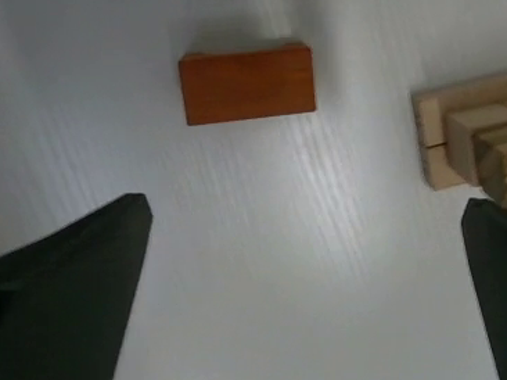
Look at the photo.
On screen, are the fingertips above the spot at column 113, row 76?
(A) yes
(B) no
B
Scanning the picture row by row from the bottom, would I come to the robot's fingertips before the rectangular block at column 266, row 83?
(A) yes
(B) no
A
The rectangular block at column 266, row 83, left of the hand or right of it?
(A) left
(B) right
A
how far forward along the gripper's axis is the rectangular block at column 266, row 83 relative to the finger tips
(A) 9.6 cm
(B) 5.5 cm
A
